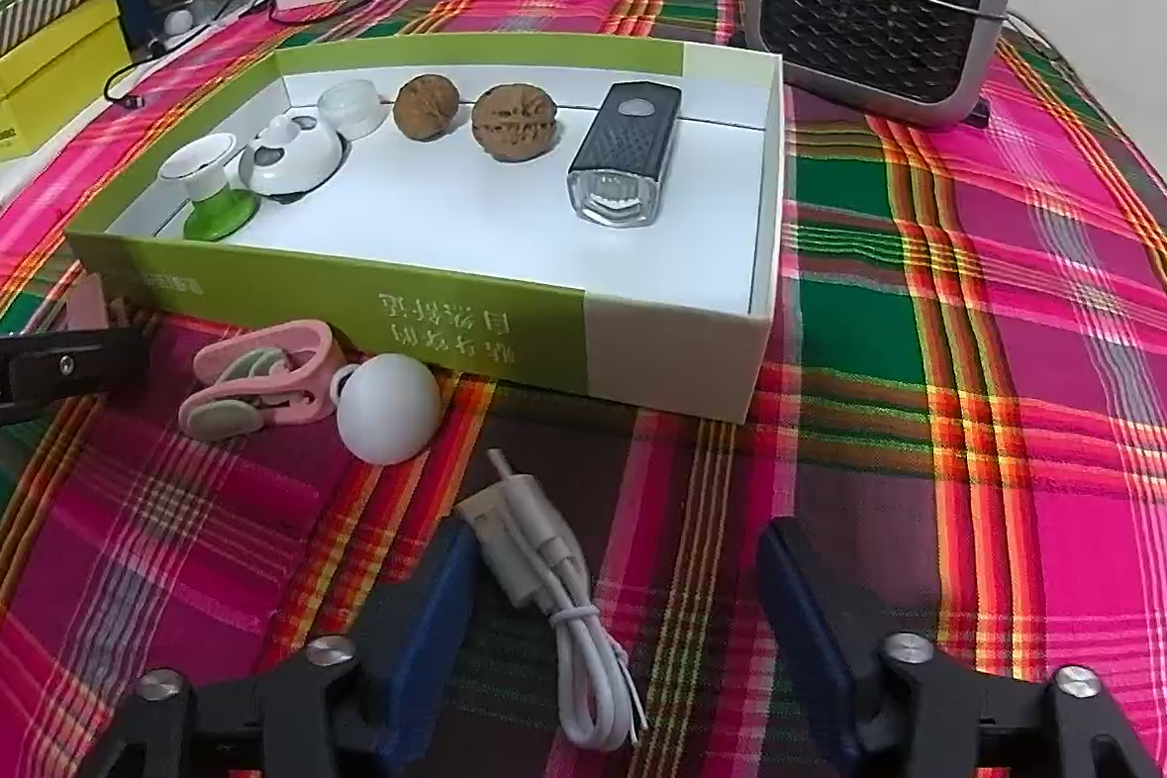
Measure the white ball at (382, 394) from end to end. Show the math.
True span ≈ 2.4 cm
Endpoints: (370, 356), (405, 461)
Span in pixels = sqrt((405 - 370)^2 + (461 - 356)^2) = 111 px
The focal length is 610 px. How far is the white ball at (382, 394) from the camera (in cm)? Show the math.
Depth = focal length * true span / span in pixels = 610 * 2.4 / 111 = 13.2 cm
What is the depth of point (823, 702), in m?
0.074
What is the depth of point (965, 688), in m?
0.063
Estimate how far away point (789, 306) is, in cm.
16.8
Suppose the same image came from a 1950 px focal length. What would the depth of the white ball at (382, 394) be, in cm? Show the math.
Depth = focal length * true span / span in pixels = 1950 * 2.4 / 111 = 42.2 cm
